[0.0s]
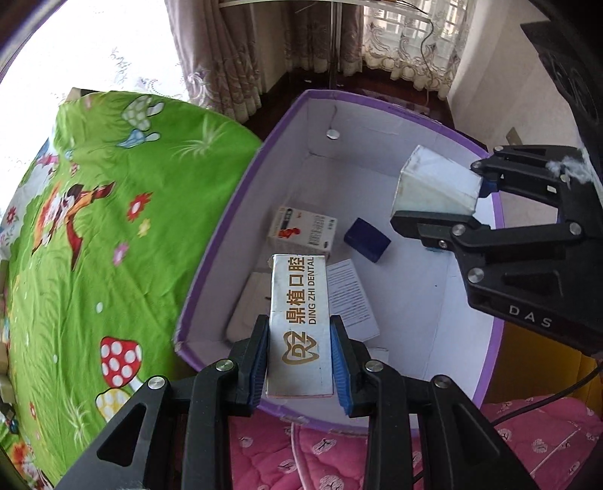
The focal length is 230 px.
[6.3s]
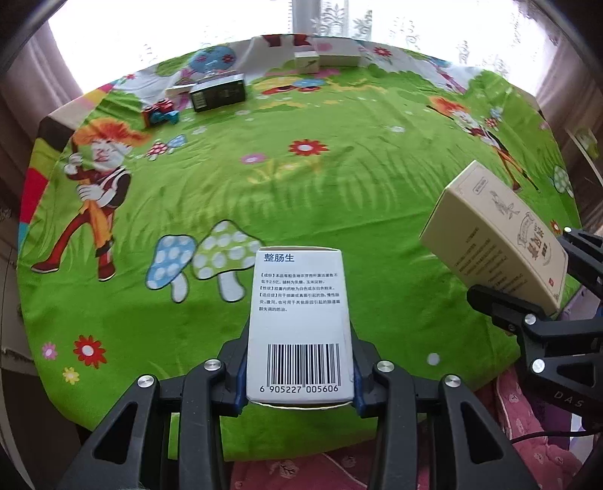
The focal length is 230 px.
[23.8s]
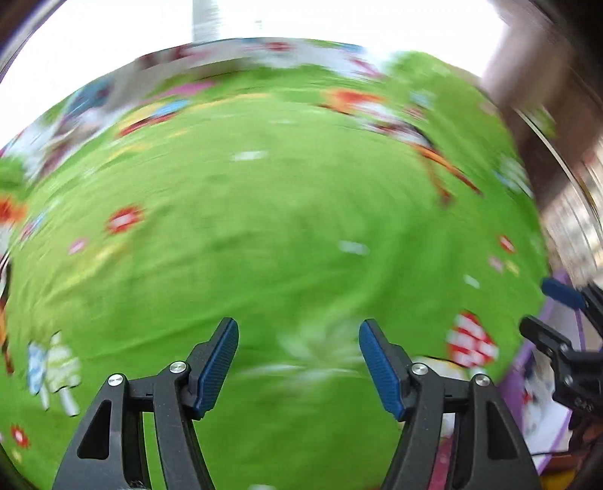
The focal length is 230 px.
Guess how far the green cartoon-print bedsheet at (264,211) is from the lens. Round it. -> 17 centimetres
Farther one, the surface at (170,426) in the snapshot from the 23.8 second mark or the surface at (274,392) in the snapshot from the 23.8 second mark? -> The surface at (274,392) in the snapshot from the 23.8 second mark
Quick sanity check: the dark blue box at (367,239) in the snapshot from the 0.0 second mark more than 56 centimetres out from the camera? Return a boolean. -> False
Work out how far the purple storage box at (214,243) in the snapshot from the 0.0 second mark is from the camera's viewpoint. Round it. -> 16 centimetres
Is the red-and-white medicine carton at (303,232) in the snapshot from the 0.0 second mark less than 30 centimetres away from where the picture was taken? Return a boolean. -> True
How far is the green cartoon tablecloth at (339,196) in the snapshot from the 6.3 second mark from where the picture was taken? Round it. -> 19 centimetres
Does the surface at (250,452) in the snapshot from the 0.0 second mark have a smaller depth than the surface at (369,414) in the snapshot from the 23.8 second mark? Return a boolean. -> False
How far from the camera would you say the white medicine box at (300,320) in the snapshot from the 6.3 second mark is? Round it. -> 9 centimetres
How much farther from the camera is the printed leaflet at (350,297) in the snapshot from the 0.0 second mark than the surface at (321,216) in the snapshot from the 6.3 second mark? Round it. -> 4 centimetres
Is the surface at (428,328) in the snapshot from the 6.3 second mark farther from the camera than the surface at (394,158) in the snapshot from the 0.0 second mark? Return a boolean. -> False
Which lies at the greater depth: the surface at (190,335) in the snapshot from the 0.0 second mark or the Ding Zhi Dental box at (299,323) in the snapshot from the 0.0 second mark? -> The surface at (190,335) in the snapshot from the 0.0 second mark
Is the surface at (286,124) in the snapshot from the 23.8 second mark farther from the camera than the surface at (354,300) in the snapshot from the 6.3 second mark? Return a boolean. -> True
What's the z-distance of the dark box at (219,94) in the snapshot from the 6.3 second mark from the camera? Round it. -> 26 centimetres
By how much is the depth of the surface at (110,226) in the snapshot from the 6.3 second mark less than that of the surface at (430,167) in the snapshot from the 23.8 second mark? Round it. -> 3 centimetres
